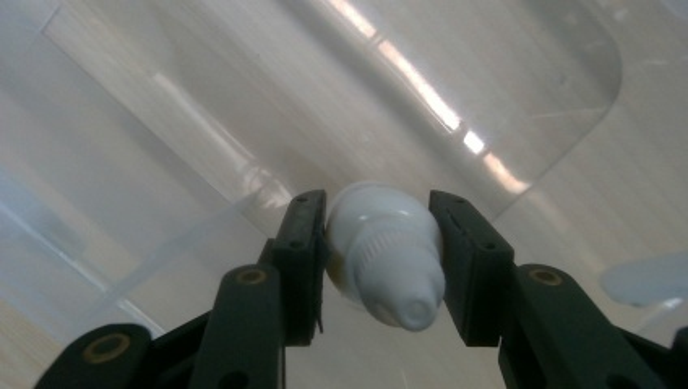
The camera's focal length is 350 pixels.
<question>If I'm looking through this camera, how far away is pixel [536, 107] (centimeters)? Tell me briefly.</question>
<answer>Estimated at 16.5 centimeters.</answer>
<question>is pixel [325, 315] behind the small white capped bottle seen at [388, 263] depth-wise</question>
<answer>Yes.</answer>
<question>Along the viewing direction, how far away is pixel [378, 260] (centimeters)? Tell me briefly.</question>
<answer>7.4 centimeters from the camera.</answer>
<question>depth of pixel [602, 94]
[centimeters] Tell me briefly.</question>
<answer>Roughly 16.4 centimeters.</answer>
